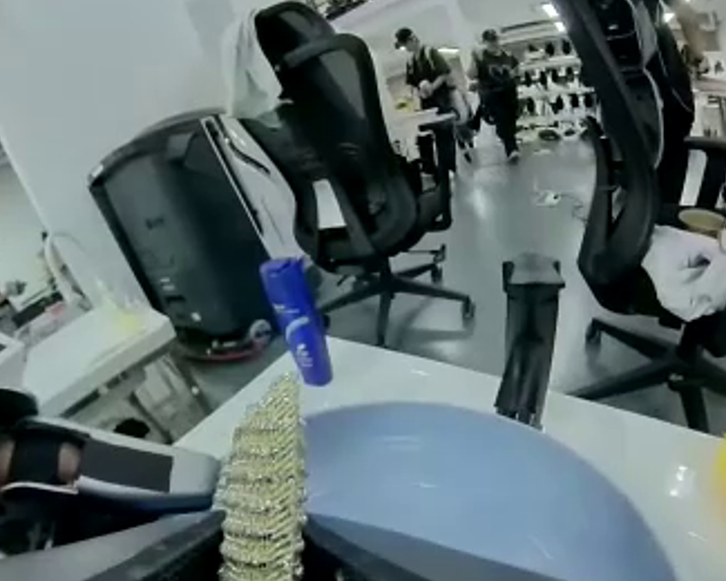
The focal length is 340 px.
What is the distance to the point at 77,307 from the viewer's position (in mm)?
1291

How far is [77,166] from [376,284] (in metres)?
1.509

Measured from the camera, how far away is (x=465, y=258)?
75.49 inches

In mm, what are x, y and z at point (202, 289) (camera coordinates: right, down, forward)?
(-660, -20, 1301)

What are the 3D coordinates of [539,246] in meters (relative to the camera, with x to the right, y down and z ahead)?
(0.969, -0.253, 1.885)

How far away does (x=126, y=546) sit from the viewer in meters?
0.053

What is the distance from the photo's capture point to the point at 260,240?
147.7 centimetres

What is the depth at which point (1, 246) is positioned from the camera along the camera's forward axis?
238.0cm

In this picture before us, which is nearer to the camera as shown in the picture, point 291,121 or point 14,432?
point 14,432

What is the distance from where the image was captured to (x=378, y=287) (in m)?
1.480

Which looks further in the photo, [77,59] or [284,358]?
[77,59]

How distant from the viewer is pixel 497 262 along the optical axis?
1802 millimetres

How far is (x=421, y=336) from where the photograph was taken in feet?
4.498

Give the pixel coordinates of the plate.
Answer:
[510,499]

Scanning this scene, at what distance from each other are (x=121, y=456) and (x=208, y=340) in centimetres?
144.2

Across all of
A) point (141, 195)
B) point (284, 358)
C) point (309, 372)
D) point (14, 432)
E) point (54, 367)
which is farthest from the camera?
point (141, 195)

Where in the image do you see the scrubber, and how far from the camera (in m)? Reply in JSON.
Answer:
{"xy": [258, 575], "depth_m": 0.062}

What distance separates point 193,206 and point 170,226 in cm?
12.2

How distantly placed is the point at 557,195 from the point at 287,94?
231.7cm
